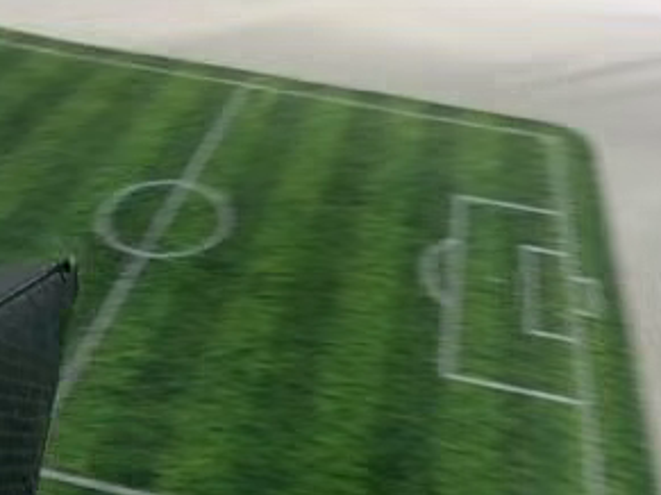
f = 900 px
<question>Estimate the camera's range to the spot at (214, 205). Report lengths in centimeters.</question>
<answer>About 24.1 centimeters from the camera.</answer>
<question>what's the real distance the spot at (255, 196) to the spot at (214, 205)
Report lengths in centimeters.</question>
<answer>1.2 centimeters</answer>
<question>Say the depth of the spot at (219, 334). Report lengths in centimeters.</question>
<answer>Somewhere near 19.7 centimeters.</answer>
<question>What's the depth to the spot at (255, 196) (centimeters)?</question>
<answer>Its depth is about 24.7 centimeters.</answer>
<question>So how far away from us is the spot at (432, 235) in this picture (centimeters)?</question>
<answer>24.0 centimeters, roughly.</answer>
